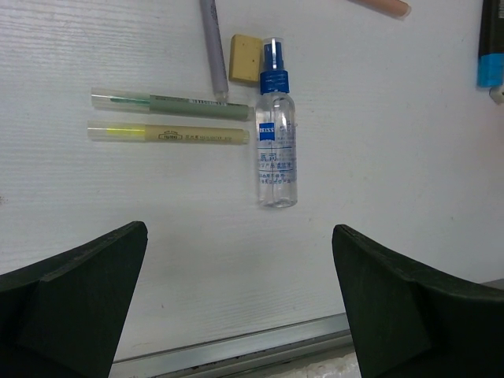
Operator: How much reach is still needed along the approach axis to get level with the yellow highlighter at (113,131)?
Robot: 9.1 cm
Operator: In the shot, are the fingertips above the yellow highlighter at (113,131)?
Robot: no
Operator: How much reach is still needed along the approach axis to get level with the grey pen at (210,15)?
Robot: 16.1 cm
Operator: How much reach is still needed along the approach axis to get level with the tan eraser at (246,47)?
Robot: 15.2 cm
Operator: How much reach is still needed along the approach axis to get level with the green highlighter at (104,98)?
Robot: 10.6 cm
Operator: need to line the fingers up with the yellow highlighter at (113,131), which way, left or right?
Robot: left
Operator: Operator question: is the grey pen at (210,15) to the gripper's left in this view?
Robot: yes
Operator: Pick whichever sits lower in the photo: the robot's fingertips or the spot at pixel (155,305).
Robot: the spot at pixel (155,305)
